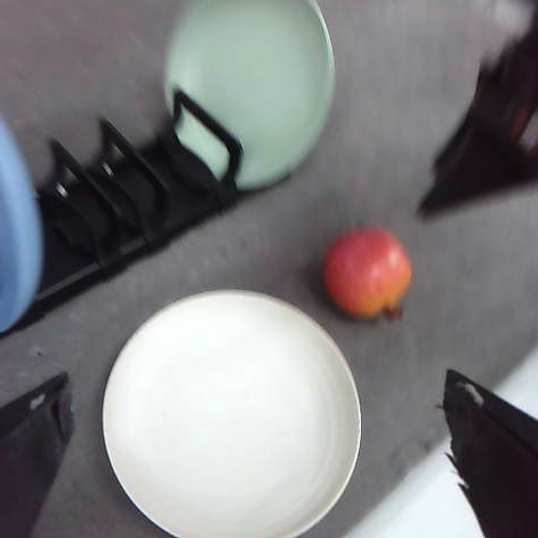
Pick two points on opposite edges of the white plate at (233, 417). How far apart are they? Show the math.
Real span: about 20.6 cm
Edge pixels: (103, 414), (359, 414)
Span in the image = 359 - 103 = 256 px
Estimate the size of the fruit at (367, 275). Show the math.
Real span: about 8.3 cm
Edge pixels: (367, 229), (367, 318)
Span in the image = 318 - 229 = 89 px
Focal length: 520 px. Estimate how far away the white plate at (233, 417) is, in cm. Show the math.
Depth = focal length * real span / span in the image = 520 * 20.6 / 256 = 41.8 cm
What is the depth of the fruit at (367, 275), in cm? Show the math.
Depth = focal length * real span / span in the image = 520 * 8.3 / 89 = 48.5 cm
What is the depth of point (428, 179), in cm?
63.2
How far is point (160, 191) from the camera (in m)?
0.482
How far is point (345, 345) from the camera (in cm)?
48.8
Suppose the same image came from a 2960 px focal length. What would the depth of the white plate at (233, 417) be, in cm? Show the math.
Depth = focal length * real span / span in the image = 2960 * 20.6 / 256 = 238.2 cm
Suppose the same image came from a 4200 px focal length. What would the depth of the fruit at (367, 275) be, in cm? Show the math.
Depth = focal length * real span / span in the image = 4200 * 8.3 / 89 = 391.7 cm
